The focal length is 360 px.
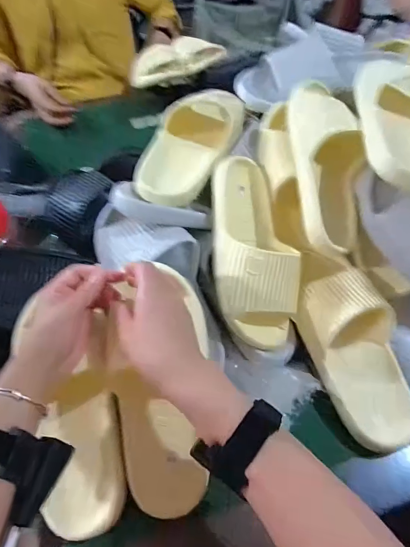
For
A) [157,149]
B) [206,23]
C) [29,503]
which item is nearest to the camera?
[29,503]

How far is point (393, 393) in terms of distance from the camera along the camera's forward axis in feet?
1.420

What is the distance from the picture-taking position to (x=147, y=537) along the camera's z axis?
0.368 m

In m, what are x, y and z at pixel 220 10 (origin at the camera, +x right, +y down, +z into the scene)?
(0.052, -0.886, 1.260)

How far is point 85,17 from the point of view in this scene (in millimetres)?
915

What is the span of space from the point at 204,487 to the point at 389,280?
1.158 ft

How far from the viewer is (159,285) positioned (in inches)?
13.59

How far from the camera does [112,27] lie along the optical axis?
38.51 inches

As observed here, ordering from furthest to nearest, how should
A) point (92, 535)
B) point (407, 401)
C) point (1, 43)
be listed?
point (1, 43) > point (407, 401) > point (92, 535)

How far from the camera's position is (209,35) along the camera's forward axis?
51.31 inches

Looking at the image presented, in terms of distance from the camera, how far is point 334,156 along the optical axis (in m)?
0.451

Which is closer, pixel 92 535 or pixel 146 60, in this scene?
pixel 92 535

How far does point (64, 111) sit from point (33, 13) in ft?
0.890

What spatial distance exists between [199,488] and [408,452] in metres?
0.244

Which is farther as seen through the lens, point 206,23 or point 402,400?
point 206,23

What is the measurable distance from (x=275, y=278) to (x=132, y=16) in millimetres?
932

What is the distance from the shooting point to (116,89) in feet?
3.503

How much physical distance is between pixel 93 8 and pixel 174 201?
767 mm

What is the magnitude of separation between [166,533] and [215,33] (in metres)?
1.446

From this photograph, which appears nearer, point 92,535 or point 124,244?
point 92,535

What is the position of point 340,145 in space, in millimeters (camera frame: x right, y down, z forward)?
(162, -154, 445)

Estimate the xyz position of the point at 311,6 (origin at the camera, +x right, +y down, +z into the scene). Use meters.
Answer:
(0.608, -1.531, 2.153)

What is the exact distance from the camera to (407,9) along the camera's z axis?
120.4 cm
